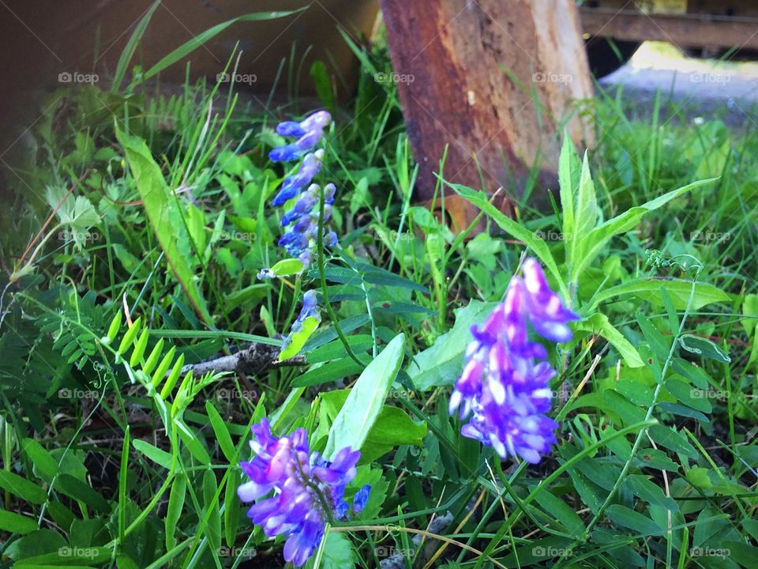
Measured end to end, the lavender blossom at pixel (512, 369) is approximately 5 cm.
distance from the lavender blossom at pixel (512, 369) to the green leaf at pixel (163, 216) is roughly 20 cm
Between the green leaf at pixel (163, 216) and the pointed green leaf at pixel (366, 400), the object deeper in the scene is the green leaf.
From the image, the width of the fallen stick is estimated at 1 cm.
